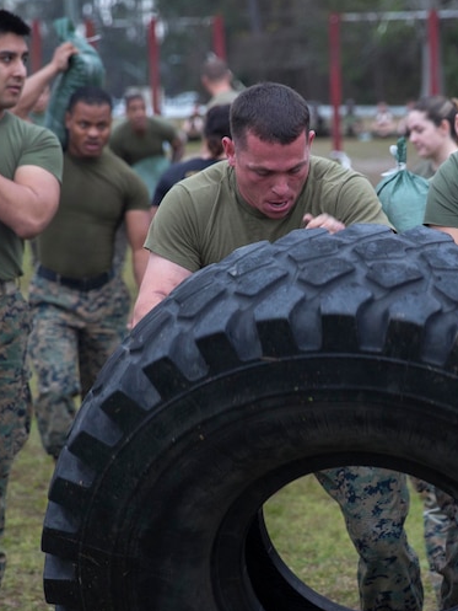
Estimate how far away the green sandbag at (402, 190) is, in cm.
546.9
